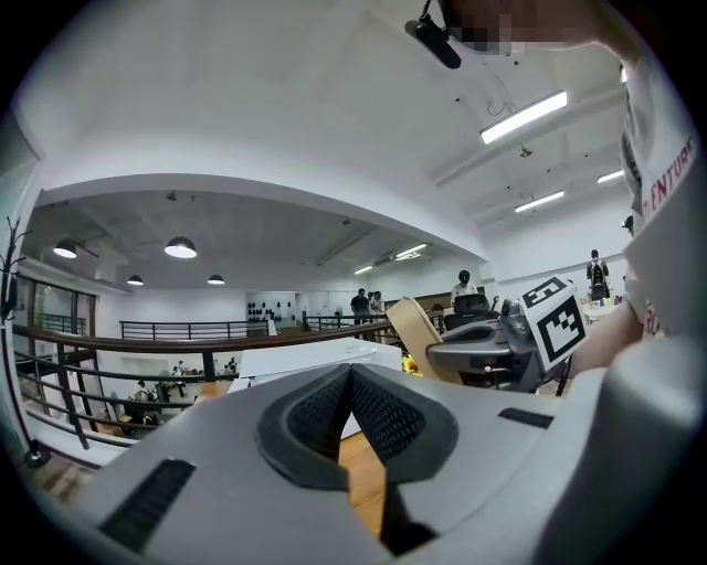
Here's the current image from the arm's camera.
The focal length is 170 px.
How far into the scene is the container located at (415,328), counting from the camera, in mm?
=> 217
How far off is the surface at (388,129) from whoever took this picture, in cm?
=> 183.6
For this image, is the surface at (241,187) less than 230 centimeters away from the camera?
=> Yes.
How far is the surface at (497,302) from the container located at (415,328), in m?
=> 5.272
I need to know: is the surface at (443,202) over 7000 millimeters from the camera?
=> No.
